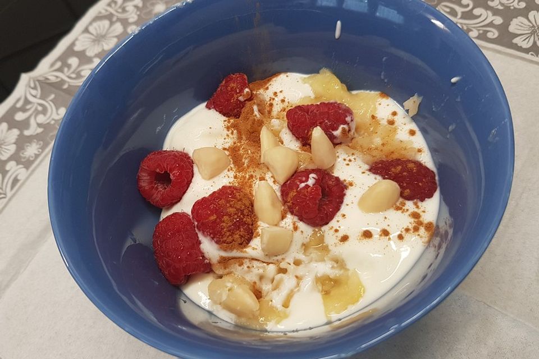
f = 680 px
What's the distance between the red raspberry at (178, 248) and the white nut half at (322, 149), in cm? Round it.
6 cm
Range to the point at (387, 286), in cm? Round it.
21 cm
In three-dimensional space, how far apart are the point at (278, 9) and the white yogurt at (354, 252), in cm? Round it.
9 cm
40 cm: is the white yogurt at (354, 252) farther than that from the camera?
No
